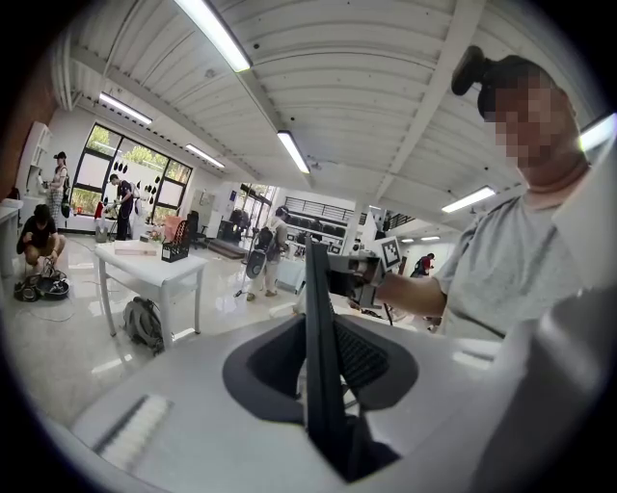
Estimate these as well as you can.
Along the camera's viewing axis, pixel (438,235) is 4.38 m out.
Comparing pixel (418,218) with pixel (228,278), the object at greater depth is pixel (418,218).
From the lens, pixel (440,251) is about 4.14 m away.
The distance from the camera to pixel (228,194) is 4.81 m.
Pixel (418,218) lies at a distance from pixel (388,166) of about 2.09 m.
